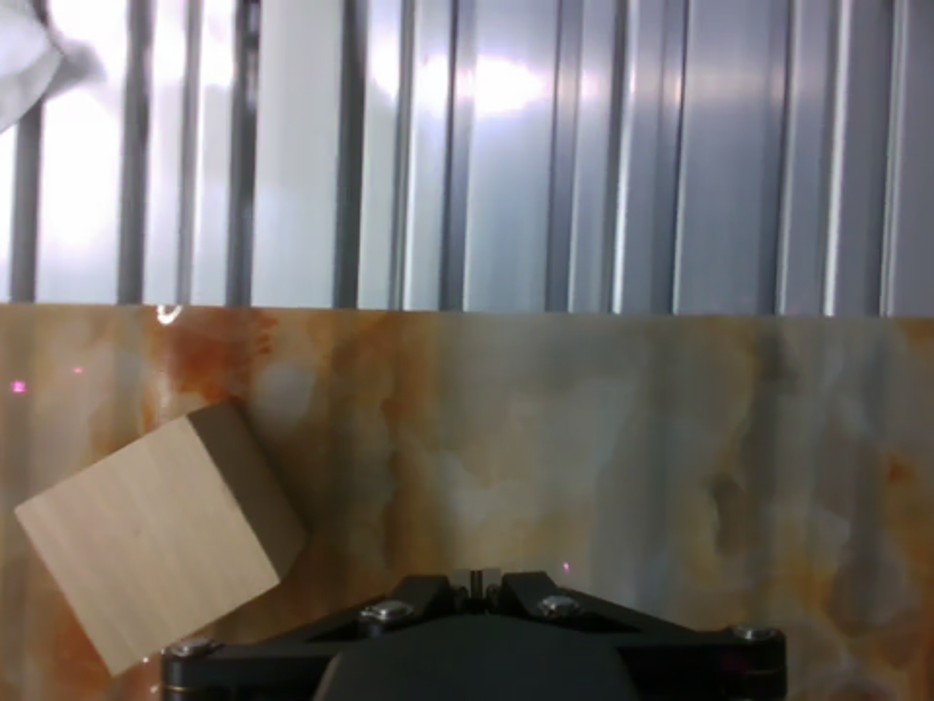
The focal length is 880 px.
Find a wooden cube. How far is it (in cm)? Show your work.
Location: (166, 534)
Endpoints: (120, 451), (214, 619)
Size in pixels = √((214 - 120)² + (619 - 451)²) = 193 px
True size ≈ 5.9 cm
Depth = focal length · true size / size in pixels = 880 · 5.9 / 193 = 26.9 cm
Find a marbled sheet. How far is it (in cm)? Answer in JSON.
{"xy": [824, 478], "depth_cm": 33.2}
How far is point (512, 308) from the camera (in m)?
0.332
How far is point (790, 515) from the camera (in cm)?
33.2
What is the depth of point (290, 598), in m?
0.331
